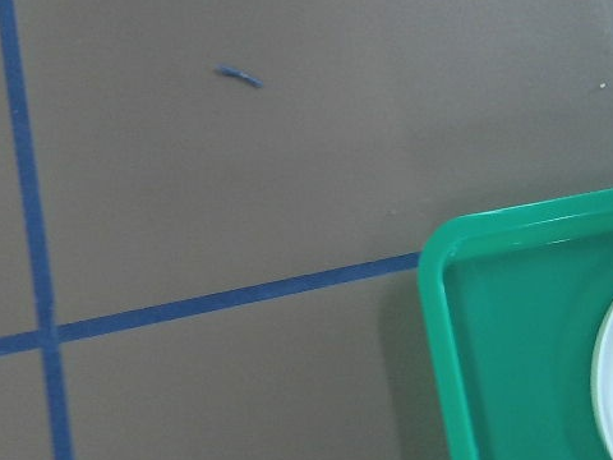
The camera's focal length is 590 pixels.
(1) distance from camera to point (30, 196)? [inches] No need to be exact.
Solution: 14 inches.
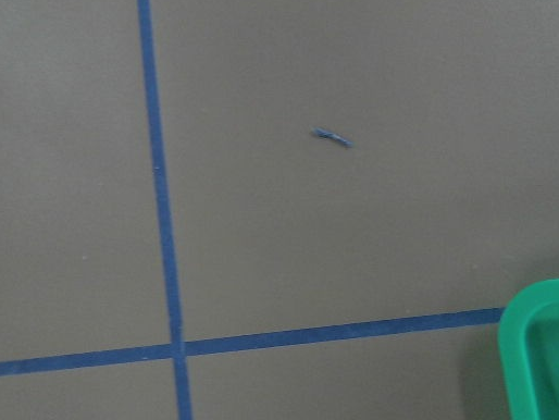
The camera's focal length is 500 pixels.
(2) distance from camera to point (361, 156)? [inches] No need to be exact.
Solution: 14 inches.
